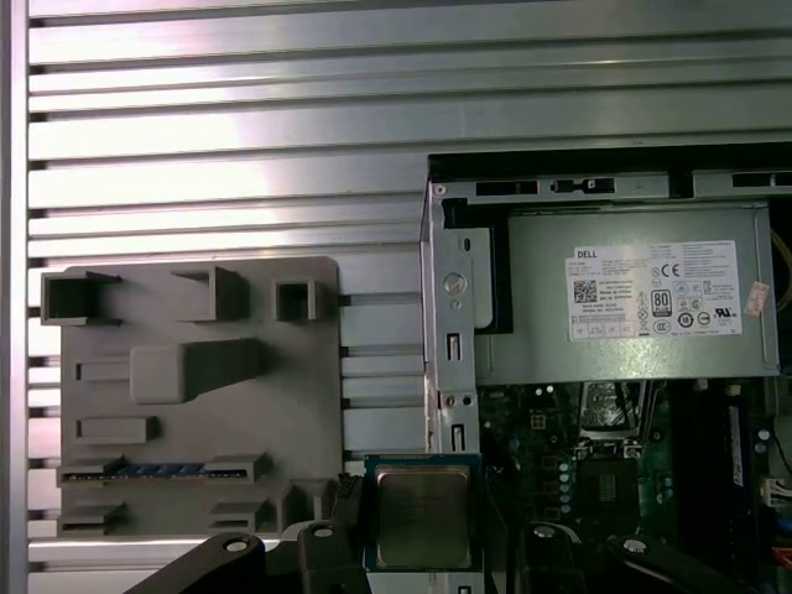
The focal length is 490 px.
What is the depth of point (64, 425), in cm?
37.6
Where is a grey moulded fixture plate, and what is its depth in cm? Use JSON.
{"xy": [185, 373], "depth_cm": 23.8}
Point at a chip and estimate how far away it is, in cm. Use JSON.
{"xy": [422, 514], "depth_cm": 14.9}
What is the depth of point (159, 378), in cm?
23.6
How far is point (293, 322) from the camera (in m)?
0.377
